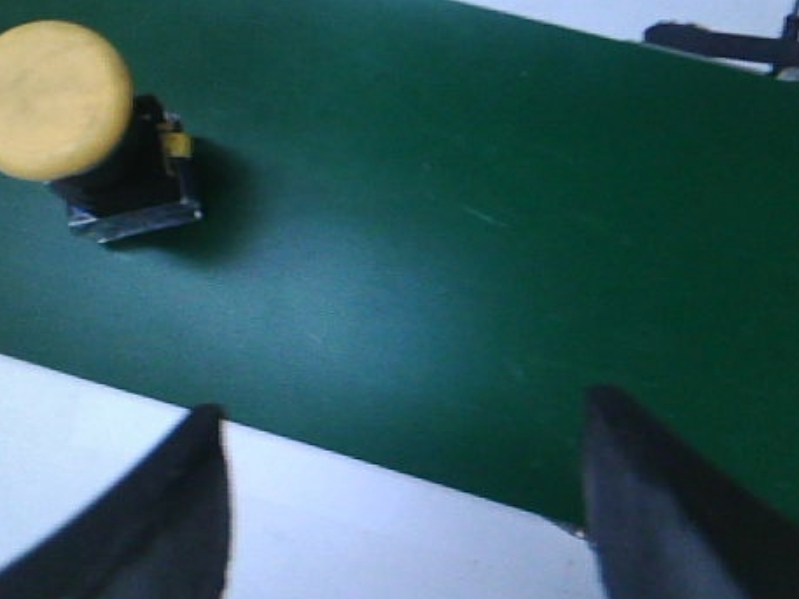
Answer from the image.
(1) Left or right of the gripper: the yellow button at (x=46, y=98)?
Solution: I'm going with left.
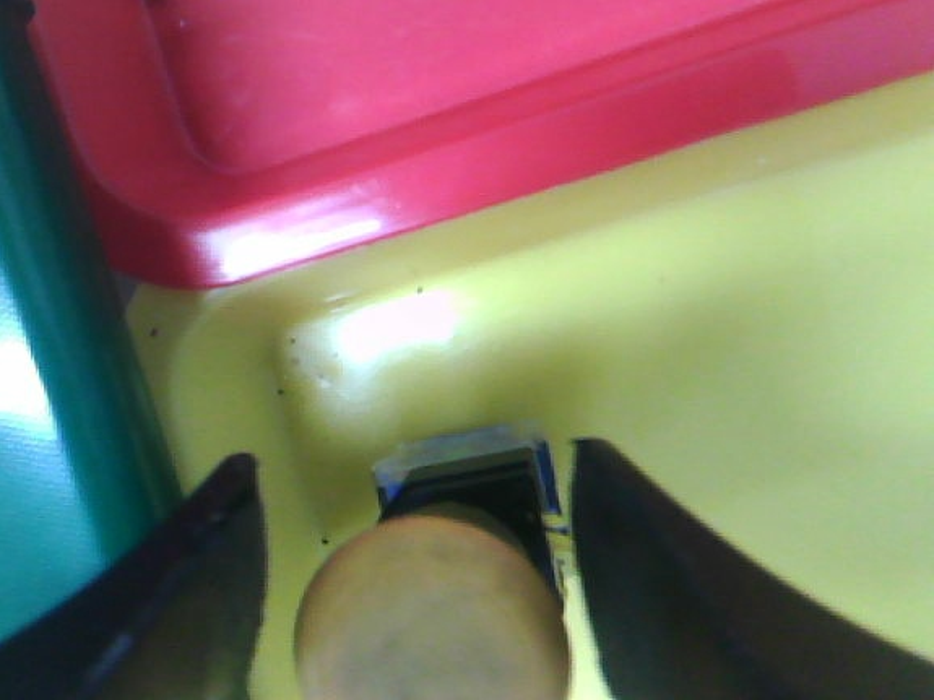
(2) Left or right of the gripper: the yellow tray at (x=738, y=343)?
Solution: I'm going with right.
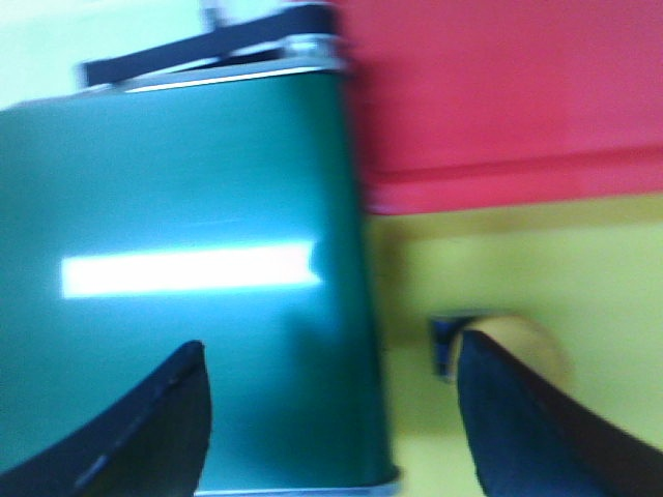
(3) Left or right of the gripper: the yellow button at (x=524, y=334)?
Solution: I'm going with right.
